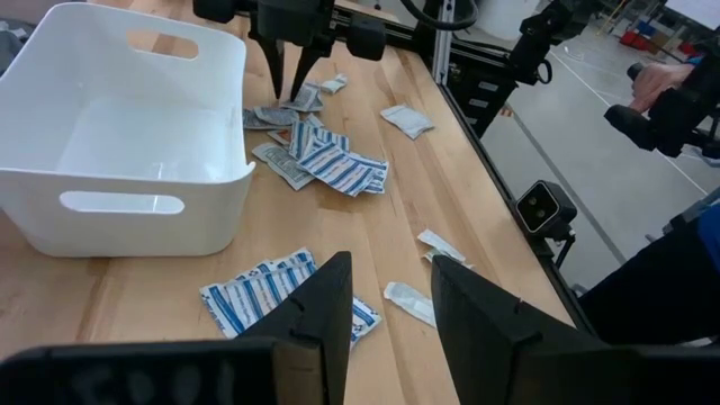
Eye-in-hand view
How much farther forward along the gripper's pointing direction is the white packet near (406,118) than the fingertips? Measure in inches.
15.8

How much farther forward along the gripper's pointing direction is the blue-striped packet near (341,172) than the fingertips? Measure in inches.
9.7

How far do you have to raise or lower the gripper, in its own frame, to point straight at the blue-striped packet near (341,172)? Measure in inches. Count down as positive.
1.4

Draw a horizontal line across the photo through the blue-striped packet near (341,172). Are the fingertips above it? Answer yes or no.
No

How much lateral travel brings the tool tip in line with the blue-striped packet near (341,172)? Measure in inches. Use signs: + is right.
-1.3

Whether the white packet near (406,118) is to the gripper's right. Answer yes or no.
Yes

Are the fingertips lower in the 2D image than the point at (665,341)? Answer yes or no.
No

